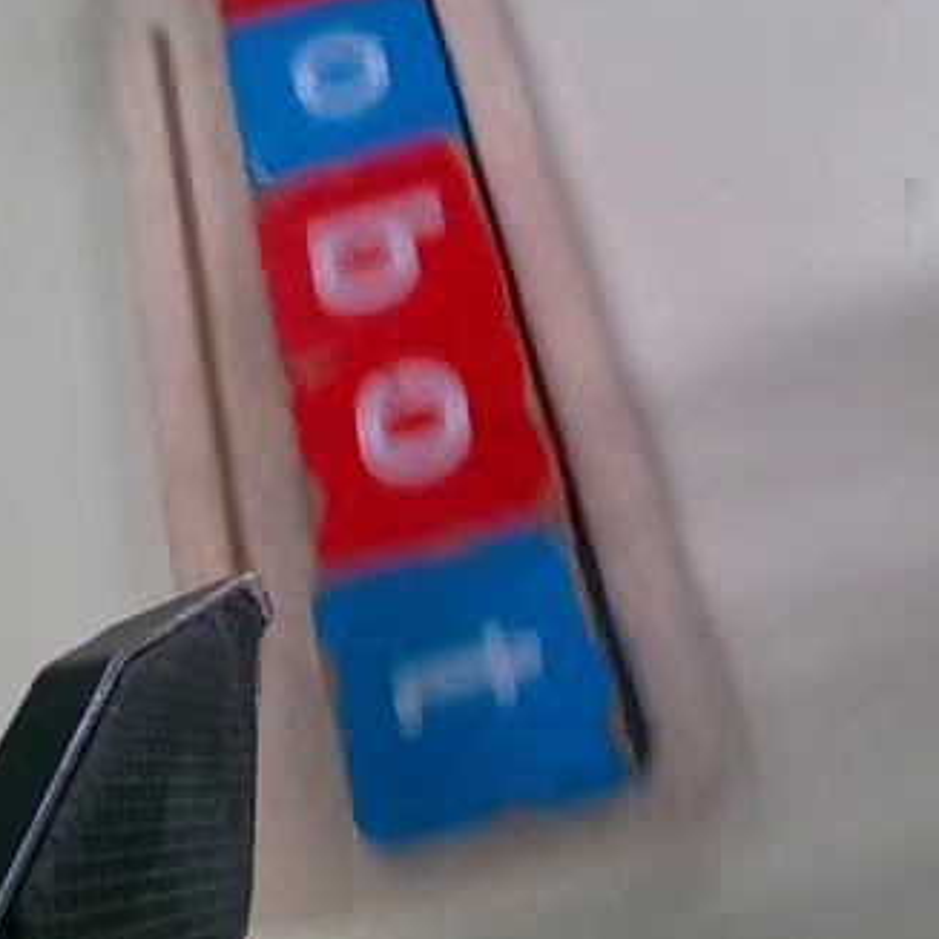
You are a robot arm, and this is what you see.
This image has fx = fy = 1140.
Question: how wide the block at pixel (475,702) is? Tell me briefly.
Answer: It measures about 3.1 cm.

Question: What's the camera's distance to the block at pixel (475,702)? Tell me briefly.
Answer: It's roughly 12.5 cm from the lens.

